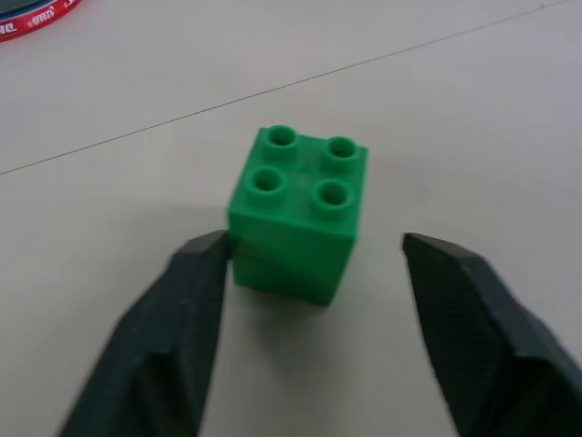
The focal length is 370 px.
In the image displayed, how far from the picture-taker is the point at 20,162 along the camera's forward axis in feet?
0.45

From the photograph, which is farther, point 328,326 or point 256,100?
point 256,100

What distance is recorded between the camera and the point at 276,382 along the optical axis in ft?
0.29

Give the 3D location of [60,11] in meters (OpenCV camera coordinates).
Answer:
(-0.126, -0.113, 0.200)

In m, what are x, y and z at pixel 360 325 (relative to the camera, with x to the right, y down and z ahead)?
(0.018, 0.028, 0.098)

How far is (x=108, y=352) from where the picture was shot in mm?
61

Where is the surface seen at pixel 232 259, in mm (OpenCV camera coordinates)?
(-16, 11, 100)

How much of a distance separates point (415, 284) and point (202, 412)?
0.06 m

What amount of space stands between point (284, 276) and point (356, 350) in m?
0.03

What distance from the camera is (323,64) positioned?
0.18 m

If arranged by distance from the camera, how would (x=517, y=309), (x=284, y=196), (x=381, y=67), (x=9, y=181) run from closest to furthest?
(x=517, y=309) < (x=284, y=196) < (x=9, y=181) < (x=381, y=67)

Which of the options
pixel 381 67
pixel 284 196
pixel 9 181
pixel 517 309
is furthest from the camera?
pixel 381 67

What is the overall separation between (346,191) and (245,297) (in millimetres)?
43

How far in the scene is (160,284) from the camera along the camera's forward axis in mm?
71

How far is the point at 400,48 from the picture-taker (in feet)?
0.64

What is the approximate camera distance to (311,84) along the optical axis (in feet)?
0.56

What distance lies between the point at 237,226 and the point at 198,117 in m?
0.08

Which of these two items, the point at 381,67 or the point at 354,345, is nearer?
the point at 354,345

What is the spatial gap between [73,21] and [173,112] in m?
0.10

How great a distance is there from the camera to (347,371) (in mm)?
89

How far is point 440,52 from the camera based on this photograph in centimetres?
19.3

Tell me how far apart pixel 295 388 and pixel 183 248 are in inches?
1.68
